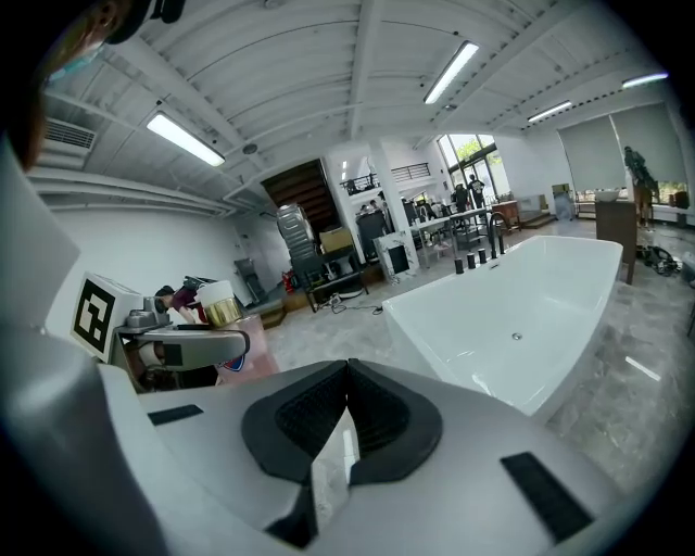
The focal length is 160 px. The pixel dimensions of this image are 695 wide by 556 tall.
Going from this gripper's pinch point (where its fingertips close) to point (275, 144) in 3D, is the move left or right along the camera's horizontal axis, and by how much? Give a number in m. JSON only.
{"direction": "left", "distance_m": 1.210}

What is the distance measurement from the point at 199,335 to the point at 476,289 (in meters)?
1.066

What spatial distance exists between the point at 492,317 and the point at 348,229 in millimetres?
2608

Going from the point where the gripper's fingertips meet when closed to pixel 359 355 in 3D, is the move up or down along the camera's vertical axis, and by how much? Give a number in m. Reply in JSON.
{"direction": "down", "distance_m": 0.588}

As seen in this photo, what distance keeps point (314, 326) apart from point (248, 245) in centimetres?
329.6

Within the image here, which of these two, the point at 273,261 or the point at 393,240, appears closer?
the point at 393,240

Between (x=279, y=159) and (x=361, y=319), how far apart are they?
9.901 ft

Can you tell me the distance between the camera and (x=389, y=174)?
263.7 centimetres

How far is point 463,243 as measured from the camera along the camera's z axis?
299.6 cm

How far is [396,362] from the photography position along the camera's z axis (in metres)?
1.117

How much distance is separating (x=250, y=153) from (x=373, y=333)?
264.1 cm

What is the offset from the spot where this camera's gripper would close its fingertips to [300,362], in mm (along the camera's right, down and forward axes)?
(-472, 752, 1375)

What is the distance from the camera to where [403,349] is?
68.4 centimetres

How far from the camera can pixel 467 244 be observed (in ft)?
9.574

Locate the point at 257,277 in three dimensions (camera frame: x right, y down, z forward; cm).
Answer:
(-229.0, -6.9, 382.1)

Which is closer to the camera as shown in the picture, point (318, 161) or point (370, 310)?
point (370, 310)

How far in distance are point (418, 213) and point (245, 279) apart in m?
3.988

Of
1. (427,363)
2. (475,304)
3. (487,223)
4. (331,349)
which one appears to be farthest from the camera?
(487,223)

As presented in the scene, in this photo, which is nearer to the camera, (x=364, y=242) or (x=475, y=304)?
(x=475, y=304)

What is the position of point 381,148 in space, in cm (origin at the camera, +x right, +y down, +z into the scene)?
(60.0, -243.3, 252.2)

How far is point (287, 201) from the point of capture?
3498mm

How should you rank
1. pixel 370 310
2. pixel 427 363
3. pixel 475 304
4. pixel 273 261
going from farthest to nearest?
pixel 273 261, pixel 370 310, pixel 475 304, pixel 427 363

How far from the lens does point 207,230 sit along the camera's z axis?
8.770 ft

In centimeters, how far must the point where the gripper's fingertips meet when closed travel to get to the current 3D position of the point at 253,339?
9.3

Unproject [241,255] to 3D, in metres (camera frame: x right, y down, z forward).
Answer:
(-2.647, -0.604, 3.611)

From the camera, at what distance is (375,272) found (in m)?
3.057

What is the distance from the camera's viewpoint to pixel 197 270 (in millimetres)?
2220
